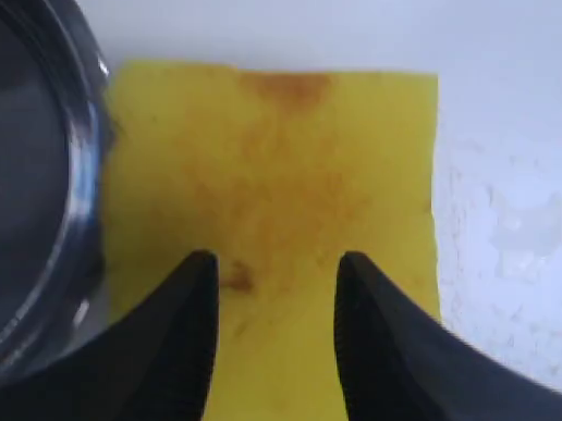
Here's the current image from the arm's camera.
- Which sits further from the lens, the spot at pixel (159, 354) or the spot at pixel (451, 245)?
- the spot at pixel (451, 245)
- Which sits further from the lens, the spot at pixel (93, 393) or the spot at pixel (485, 207)?
- the spot at pixel (485, 207)
- Which sits further from the lens, the spot at pixel (540, 101) or the spot at pixel (123, 370)?
- the spot at pixel (540, 101)
- Please report the distance between the lens and the spot at pixel (394, 329).
- 3.4 inches
